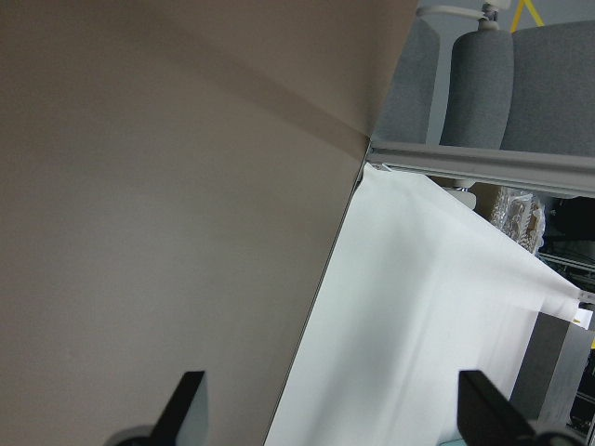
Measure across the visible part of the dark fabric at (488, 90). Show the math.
Real size ~ 15.4 cm
Edges: (450, 85), (511, 93)
Apparent size = sqrt((511 - 450)**2 + (93 - 85)**2) = 62 px
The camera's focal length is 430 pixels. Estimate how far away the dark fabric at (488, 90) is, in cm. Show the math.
Depth = focal length * real size / apparent size = 430 * 15.4 / 62 = 106.8 cm
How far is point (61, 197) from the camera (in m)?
0.334
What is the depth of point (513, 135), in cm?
111.6
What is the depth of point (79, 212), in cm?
34.2
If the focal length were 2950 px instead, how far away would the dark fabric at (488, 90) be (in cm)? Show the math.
Depth = focal length * real size / apparent size = 2950 * 15.4 / 62 = 732.7 cm
